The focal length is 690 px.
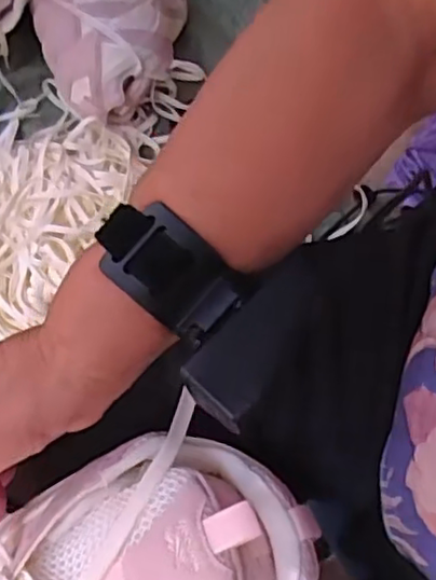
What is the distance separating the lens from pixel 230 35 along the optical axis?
97.6 cm

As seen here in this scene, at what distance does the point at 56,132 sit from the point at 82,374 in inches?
25.64

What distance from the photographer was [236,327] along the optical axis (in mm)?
281

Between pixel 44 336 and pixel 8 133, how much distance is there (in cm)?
66.0

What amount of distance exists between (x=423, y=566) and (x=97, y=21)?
0.65 m

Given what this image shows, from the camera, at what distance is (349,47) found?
0.26 meters

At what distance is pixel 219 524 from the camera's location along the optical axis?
29.6 centimetres

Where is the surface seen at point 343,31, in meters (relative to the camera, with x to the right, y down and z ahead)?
(0.045, -0.093, 0.254)

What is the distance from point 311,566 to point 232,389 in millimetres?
107

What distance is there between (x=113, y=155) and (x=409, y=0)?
620 mm

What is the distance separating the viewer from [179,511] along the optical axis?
0.30 meters

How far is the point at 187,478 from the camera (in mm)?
313

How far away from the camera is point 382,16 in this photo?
25.2 cm

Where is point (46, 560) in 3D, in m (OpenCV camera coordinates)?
(-0.080, 0.126, 0.318)

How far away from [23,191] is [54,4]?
209 millimetres

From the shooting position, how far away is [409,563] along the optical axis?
34.9cm

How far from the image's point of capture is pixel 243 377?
10.91 inches

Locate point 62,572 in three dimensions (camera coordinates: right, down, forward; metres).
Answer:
(-0.071, 0.129, 0.311)
